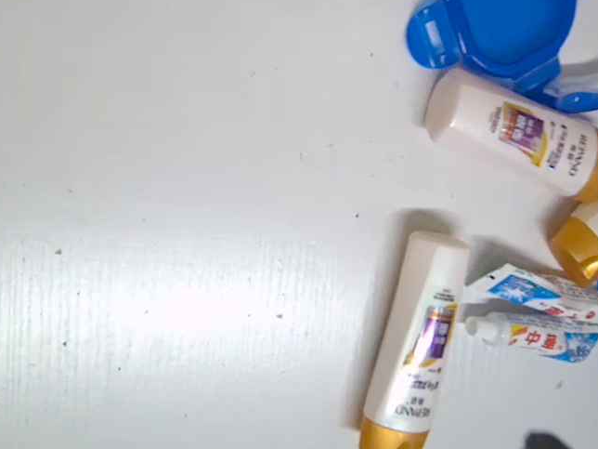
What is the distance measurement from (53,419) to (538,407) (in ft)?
0.982

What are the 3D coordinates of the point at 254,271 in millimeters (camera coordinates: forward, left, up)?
(339, 26, -21)

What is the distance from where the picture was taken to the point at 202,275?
0.328m

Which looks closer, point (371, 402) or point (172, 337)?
point (172, 337)

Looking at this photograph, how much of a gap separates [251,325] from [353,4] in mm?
169

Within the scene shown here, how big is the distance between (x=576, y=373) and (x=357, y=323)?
16.5 centimetres

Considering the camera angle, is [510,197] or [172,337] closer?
[172,337]

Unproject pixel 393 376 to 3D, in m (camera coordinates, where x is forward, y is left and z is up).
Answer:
(0.367, -0.047, -0.074)

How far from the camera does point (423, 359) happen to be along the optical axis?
0.365 metres

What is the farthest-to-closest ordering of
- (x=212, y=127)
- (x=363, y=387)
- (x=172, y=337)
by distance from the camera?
(x=363, y=387) → (x=172, y=337) → (x=212, y=127)

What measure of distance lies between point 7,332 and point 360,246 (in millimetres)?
190

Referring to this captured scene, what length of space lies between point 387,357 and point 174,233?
0.450ft

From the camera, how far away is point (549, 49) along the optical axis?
1.207 ft

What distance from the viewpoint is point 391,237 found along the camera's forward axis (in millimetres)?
369

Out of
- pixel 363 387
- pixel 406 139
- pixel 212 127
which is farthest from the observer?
pixel 363 387

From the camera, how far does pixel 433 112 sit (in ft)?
1.144

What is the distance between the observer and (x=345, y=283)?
364mm

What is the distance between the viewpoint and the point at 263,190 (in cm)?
32.9

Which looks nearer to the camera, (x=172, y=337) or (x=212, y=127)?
(x=212, y=127)

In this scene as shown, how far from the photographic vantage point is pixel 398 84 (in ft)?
1.133

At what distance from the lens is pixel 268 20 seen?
30.6cm

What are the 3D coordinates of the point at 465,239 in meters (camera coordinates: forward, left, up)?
(0.390, -0.094, -0.004)

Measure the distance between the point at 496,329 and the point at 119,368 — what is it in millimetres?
218
